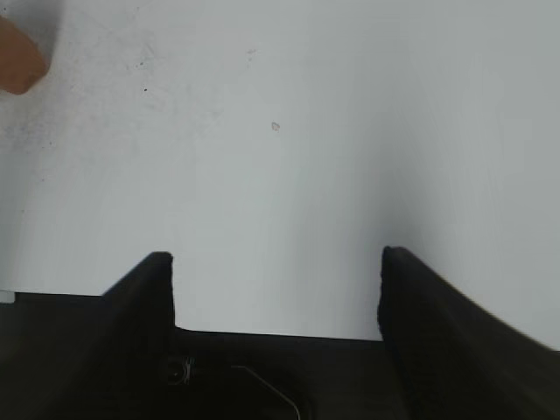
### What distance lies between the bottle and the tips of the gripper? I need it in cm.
40.1 cm.

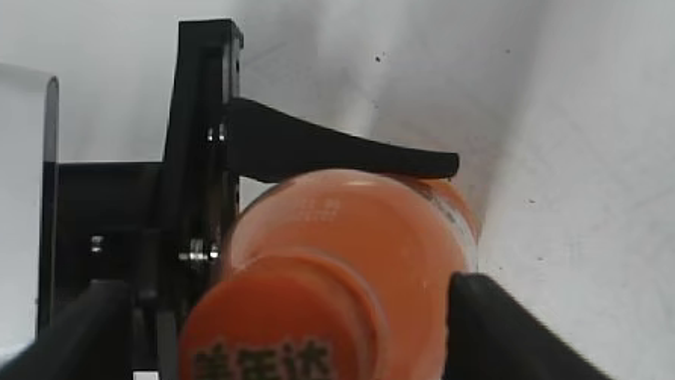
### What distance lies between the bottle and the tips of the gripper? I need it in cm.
1.1 cm.

